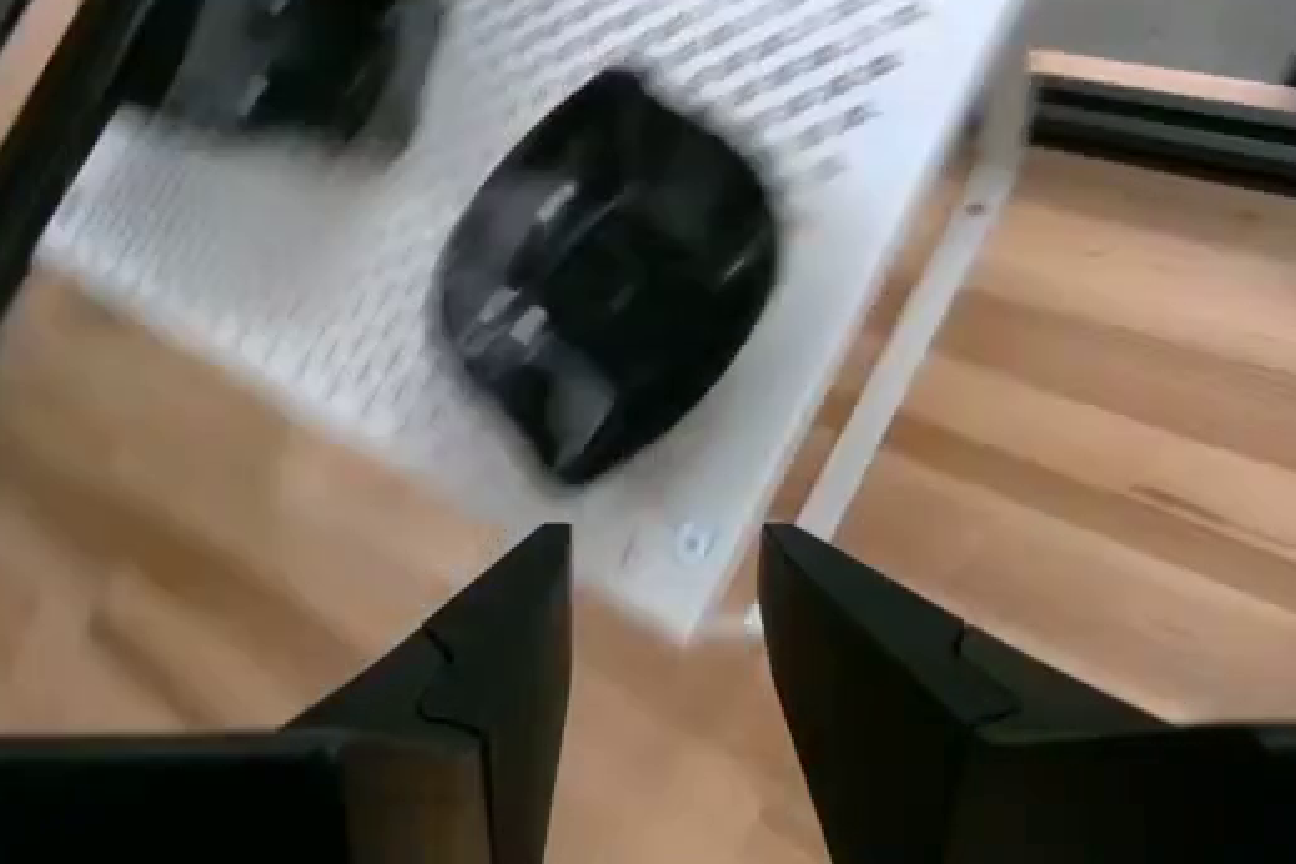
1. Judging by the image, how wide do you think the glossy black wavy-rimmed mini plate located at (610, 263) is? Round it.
3in
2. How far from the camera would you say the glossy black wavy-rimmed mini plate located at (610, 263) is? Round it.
8in
